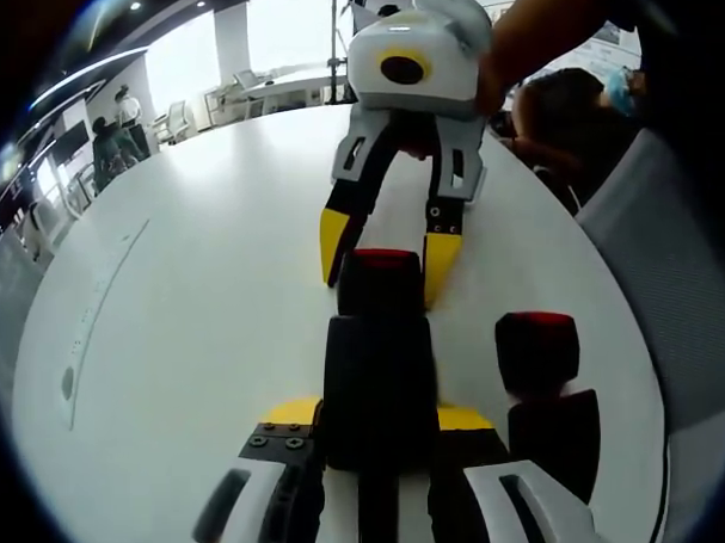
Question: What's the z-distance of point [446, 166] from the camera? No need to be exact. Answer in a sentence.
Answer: The distance between the lens and point [446, 166] is 14 centimetres.

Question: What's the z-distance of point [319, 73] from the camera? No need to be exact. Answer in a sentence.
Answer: The distance between the lens and point [319, 73] is 148 centimetres.

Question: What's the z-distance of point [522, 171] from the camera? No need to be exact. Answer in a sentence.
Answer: The distance between the lens and point [522, 171] is 30 centimetres.

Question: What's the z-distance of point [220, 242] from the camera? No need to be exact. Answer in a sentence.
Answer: The distance between the lens and point [220, 242] is 21 centimetres.

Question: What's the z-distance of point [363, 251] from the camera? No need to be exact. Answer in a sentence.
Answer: The distance between the lens and point [363, 251] is 15 centimetres.

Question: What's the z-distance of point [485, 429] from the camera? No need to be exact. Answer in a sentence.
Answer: The distance between the lens and point [485, 429] is 7 centimetres.

